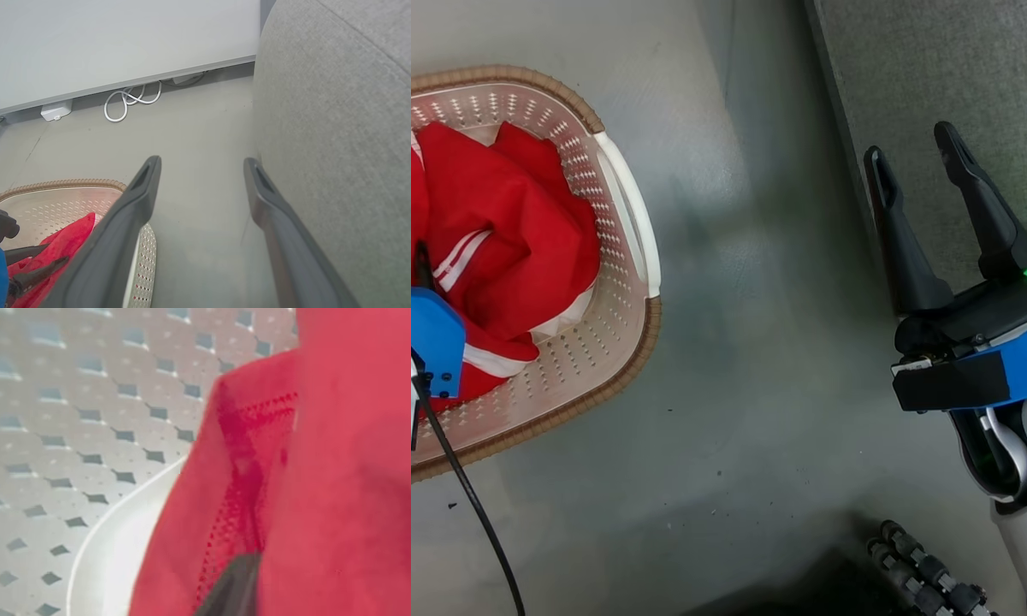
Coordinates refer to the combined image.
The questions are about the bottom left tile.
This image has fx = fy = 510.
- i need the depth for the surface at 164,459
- approximately 18.1 centimetres
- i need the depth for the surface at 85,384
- approximately 14.1 centimetres
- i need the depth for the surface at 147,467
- approximately 18.1 centimetres
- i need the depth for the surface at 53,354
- approximately 13.0 centimetres
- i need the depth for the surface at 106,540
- approximately 19.6 centimetres
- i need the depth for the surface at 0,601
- approximately 17.3 centimetres
